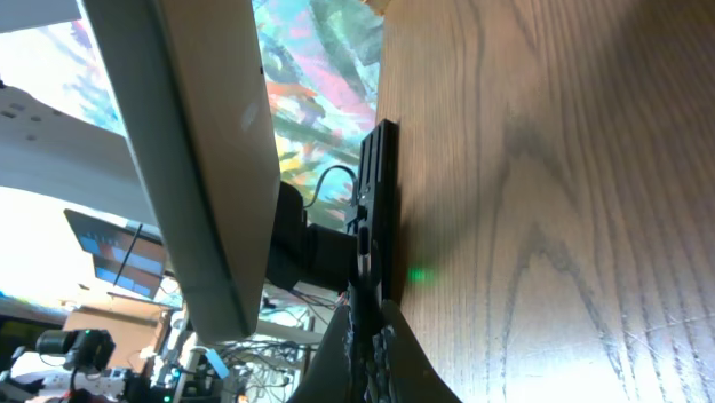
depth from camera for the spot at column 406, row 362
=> about 0.068 m
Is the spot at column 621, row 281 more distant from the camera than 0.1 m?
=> yes
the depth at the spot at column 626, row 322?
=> about 0.184 m
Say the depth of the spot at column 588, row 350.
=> about 0.195 m
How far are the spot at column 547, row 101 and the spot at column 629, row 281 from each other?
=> about 0.146 m
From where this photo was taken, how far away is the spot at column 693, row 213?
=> about 0.174 m
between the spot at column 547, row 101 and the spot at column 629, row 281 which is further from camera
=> the spot at column 547, row 101
